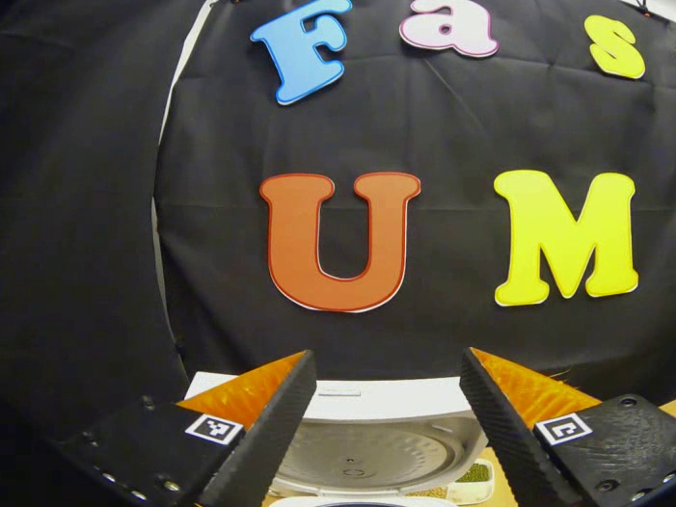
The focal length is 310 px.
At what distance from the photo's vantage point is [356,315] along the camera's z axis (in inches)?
21.72

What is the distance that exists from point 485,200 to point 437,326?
279 mm

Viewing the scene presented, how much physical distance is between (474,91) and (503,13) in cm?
29.0

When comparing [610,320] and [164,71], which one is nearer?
[610,320]

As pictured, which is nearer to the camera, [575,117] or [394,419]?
[394,419]

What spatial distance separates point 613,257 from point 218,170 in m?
0.841

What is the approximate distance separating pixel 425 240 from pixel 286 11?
741 millimetres

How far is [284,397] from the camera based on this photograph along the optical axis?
0.110 m

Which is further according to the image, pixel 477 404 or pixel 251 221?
pixel 251 221

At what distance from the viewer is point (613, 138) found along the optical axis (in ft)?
1.344

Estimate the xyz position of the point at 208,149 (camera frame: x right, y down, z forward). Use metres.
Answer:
(-0.291, -0.240, 0.593)

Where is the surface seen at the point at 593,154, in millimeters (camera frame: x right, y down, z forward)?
(509, -220, 432)

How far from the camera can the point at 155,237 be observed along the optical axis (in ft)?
1.946

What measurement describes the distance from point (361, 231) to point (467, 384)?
44.7 centimetres

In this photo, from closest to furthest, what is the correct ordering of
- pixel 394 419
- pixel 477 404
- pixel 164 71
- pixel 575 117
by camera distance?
pixel 477 404
pixel 394 419
pixel 575 117
pixel 164 71

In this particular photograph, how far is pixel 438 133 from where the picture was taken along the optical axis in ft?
1.701

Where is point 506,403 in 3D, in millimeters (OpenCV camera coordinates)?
(55, 63, 85)

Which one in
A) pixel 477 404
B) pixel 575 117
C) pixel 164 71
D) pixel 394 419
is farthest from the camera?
pixel 164 71

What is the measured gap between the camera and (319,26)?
0.540 meters

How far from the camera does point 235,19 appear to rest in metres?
0.573

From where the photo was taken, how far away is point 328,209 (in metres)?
0.568

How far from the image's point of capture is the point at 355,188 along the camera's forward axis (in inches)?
21.89

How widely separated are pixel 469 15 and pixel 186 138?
0.721 m
